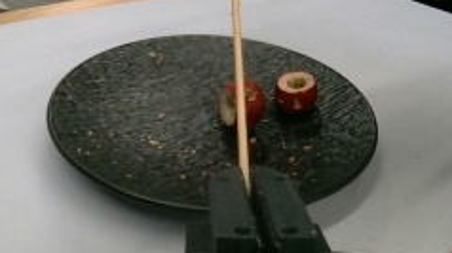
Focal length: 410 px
Camera-to-fruit located at (x=297, y=86) range? Answer in cm. No need to be exact. Just the number.
Answer:
28
the fruit located at (x=297, y=86), width
Answer in cm. No need to be exact. Just the number.
Answer:
3
Judging from the image, how far is the fruit located at (x=297, y=86) from the round black plate located at (x=139, y=134)? Answer in cm. No need to be exact. Just the number.
Answer:
11
